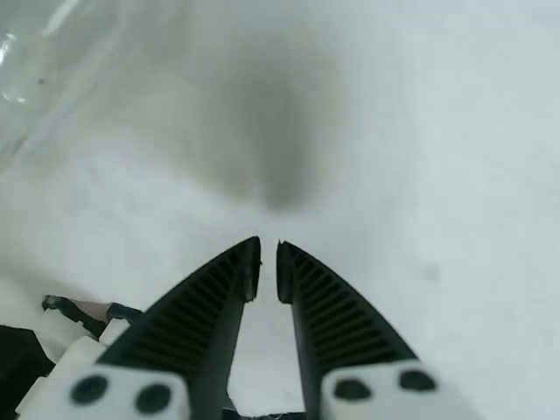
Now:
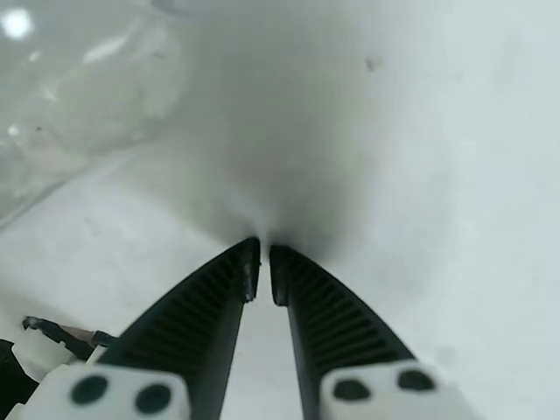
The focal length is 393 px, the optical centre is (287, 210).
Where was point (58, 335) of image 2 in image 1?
[74, 314]
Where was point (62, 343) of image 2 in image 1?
[80, 322]
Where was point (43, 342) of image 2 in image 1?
[61, 322]
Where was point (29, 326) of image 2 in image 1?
[48, 307]
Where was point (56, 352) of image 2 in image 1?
[73, 329]
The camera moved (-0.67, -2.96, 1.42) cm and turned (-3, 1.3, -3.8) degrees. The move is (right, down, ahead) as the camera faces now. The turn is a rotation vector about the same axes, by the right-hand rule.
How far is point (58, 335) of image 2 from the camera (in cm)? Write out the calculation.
Same point in image 1: (74, 314)
Lens distortion: small
Without the rotation = (74, 314) rotated by (3, -1.3, 3.8) degrees = (59, 279)
Parallax in y = 279 - 335 = -56 px
Pixels from centre = 279 - 210 = 69 px
Depth = (focal length * move down - pixels from centre * move ahead) / parallax = (393 * (-2.96) - 69 * 1.42) / (-56) = (-1163.28 - 97.98) / (-56) = -1261.26 / (-56) = 22.5 cm
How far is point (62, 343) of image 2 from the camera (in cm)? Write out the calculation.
Same point in image 1: (80, 322)
Lens distortion: small
Without the rotation = (80, 322) rotated by (3, -1.3, 3.8) degrees = (65, 287)
Parallax in y = 287 - 343 = -56 px
Pixels from centre = 287 - 210 = 77 px
Depth = (focal length * move down - pixels from centre * move ahead) / parallax = (393 * (-2.96) - 77 * 1.42) / (-56) = (-1163.28 - 109.34) / (-56) = -1272.62 / (-56) = 22.7 cm
